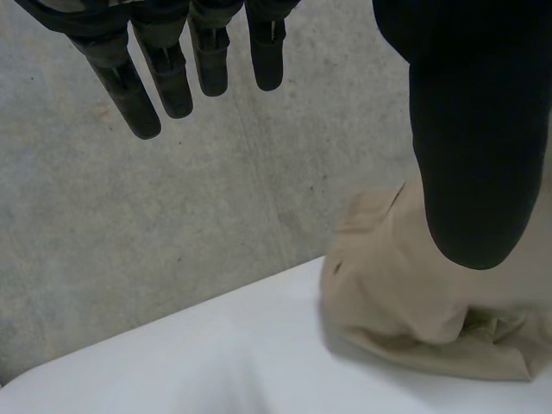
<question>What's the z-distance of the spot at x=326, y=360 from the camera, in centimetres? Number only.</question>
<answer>48</answer>
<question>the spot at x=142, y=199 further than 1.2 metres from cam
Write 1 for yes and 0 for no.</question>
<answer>0</answer>
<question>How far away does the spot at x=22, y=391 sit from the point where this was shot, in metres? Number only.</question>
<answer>0.56</answer>
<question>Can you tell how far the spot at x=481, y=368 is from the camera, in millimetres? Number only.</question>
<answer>398</answer>
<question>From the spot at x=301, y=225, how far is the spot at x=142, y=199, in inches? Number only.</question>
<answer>13</answer>
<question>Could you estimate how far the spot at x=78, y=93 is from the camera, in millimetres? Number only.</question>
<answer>588</answer>
